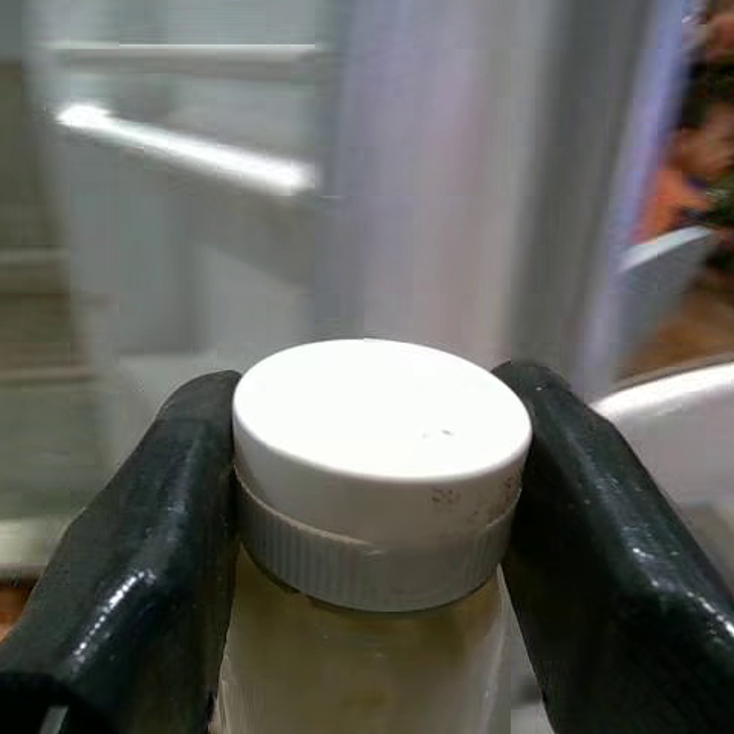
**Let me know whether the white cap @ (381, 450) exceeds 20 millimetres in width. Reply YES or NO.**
YES

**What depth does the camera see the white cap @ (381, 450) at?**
6.7 centimetres

